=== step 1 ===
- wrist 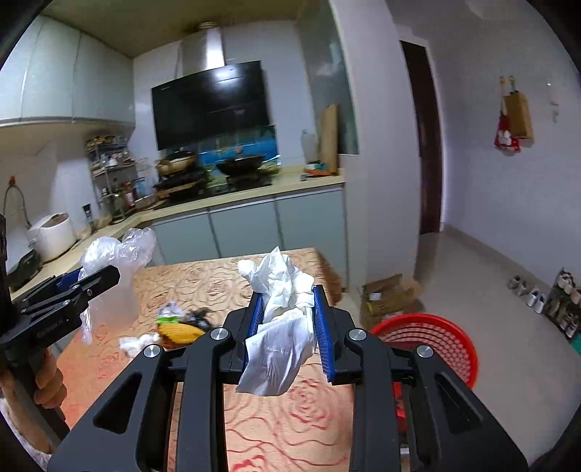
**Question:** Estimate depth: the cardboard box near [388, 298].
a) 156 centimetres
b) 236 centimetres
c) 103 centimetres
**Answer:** c

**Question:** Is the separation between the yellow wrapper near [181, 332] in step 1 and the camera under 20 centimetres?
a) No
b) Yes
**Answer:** a

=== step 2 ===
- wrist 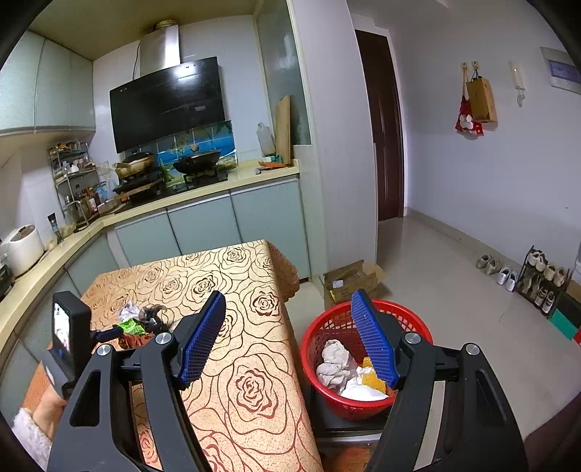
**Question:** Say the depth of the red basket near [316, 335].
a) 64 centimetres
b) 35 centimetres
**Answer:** b

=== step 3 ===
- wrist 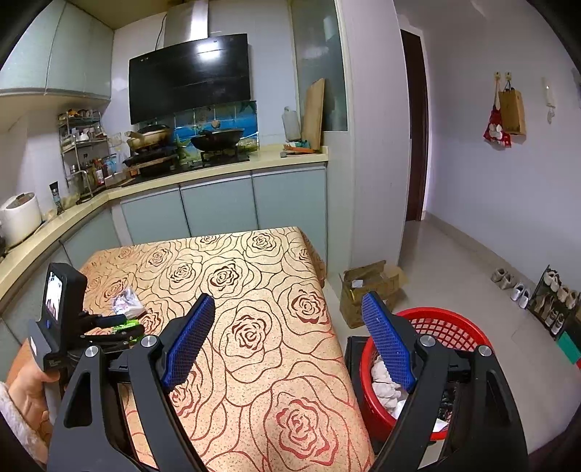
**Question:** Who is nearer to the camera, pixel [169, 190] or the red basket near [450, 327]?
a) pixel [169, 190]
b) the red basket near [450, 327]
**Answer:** b

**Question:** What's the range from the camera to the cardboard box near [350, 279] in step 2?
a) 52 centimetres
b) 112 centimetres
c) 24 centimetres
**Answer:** b

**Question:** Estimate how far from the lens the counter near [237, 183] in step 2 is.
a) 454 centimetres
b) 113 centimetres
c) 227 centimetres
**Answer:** b

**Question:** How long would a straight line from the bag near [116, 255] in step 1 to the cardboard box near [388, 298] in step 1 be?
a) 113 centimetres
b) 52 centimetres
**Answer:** a

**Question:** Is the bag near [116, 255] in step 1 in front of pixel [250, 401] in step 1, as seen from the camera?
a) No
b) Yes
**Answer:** b

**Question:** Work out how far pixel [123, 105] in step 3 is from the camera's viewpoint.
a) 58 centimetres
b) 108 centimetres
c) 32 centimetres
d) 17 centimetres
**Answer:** b

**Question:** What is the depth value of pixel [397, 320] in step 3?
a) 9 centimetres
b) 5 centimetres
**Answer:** a

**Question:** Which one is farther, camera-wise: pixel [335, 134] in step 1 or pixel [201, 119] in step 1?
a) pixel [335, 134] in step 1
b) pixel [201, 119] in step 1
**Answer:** b

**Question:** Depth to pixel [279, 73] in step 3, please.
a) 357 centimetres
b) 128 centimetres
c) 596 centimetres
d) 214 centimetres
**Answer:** b

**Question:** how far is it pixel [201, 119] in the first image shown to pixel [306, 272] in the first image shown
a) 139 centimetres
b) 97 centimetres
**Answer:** a

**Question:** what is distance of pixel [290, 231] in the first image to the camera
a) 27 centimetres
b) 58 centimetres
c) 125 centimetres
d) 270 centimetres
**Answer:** c

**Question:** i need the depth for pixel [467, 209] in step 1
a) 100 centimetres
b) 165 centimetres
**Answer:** b

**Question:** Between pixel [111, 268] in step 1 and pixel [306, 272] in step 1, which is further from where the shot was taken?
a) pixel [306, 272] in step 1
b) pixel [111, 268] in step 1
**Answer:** a

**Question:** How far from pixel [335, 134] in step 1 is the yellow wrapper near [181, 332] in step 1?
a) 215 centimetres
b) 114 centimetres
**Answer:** b

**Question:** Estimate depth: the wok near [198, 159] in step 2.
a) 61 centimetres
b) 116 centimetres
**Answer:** b

